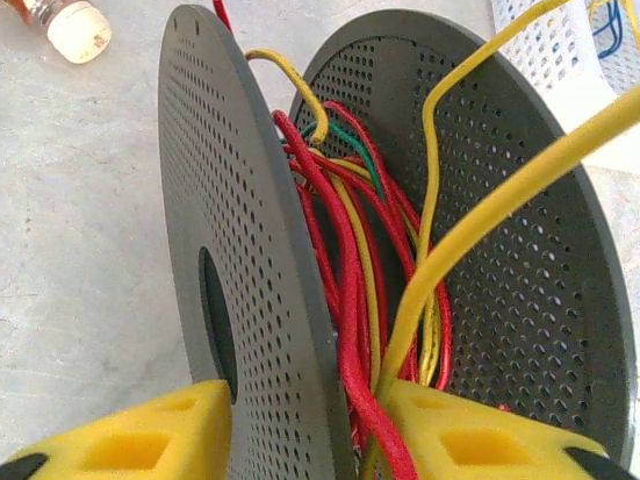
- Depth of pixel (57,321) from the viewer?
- Estimated at 22.7 centimeters.
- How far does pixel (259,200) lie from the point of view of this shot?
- Estimated at 9.4 centimeters.
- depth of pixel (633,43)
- The camera is 46.3 centimeters from pixel (633,43).
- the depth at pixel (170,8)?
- Around 30.0 centimeters.
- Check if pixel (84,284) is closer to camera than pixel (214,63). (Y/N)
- N
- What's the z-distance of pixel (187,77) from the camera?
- I'd say 13.3 centimeters.
